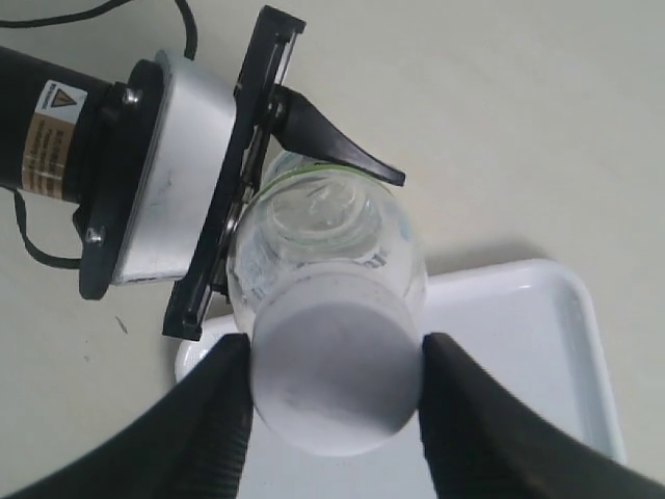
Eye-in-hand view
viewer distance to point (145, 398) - 348 millimeters
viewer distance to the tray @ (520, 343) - 324 millimeters
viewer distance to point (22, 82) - 196 millimeters
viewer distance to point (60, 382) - 354 millimeters
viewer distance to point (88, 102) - 200 millimeters
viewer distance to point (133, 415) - 347 millimeters
